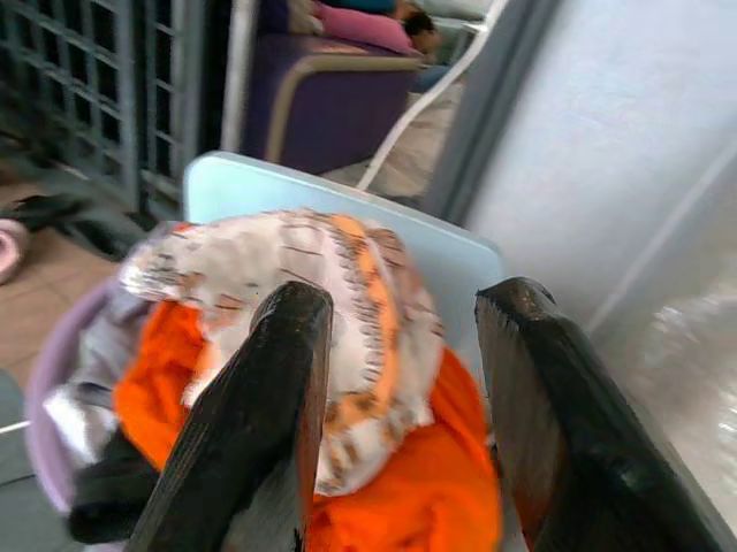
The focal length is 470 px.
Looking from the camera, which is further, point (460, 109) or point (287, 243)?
point (460, 109)

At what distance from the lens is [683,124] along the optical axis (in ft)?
2.15

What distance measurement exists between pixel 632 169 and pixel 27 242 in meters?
1.26

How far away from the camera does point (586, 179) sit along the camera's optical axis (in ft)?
2.47

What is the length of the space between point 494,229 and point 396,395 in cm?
66.6

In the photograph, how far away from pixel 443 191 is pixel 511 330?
774mm

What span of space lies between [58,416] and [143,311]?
0.283 feet

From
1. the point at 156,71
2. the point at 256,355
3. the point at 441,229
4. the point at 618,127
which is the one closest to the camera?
the point at 256,355

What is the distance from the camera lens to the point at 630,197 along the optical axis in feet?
2.39

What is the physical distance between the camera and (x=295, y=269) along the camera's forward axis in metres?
0.32

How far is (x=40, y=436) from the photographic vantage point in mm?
300

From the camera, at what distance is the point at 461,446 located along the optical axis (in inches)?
11.54

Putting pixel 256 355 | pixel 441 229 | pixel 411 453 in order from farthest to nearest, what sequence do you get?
pixel 441 229
pixel 411 453
pixel 256 355

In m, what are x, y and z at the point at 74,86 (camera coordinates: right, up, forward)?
(-0.797, 0.497, 1.258)

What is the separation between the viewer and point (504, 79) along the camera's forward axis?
2.378 feet

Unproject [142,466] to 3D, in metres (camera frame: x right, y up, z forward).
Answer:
(-0.130, -0.112, 0.266)

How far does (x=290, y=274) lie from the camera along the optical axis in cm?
31.7

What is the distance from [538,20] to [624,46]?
4.97 inches

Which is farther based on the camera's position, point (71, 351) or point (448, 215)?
point (448, 215)

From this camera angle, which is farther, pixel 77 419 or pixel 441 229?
pixel 441 229

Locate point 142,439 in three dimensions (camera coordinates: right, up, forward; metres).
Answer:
(-0.130, -0.097, 0.266)

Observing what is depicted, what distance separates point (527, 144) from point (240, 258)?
607mm

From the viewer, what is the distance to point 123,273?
12.89 inches
